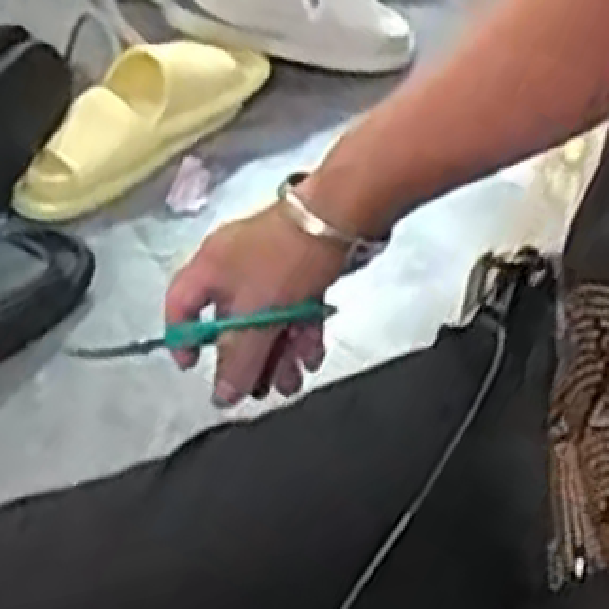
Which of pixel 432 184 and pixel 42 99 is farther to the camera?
pixel 42 99

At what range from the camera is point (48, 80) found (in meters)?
1.268

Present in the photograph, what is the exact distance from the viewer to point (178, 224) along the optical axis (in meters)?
1.248

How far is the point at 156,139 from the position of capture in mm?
1279

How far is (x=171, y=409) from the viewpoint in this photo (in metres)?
1.087

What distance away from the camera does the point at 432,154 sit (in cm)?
59.8

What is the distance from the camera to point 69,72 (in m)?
1.319

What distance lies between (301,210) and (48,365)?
1.808 ft

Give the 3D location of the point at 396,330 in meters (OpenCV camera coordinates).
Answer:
(0.076, 0.021, 1.078)

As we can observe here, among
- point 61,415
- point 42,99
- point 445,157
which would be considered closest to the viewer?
point 445,157

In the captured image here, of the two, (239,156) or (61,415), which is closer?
(61,415)

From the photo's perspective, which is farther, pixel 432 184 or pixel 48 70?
pixel 48 70

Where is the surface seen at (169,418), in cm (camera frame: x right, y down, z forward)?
(-11.2, 9.5, 108.6)

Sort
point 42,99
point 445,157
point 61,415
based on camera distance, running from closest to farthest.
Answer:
1. point 445,157
2. point 61,415
3. point 42,99

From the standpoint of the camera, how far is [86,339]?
1156 millimetres

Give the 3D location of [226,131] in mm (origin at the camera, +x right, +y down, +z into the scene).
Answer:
(-81, -179, 1352)

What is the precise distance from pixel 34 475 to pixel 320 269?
0.498 m

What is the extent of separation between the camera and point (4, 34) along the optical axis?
1234 millimetres

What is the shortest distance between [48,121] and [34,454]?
14.43 inches

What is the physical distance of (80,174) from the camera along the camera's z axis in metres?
1.236

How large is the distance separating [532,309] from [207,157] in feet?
2.658

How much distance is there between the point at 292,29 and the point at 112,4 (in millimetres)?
197

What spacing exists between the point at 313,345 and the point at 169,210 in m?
0.589
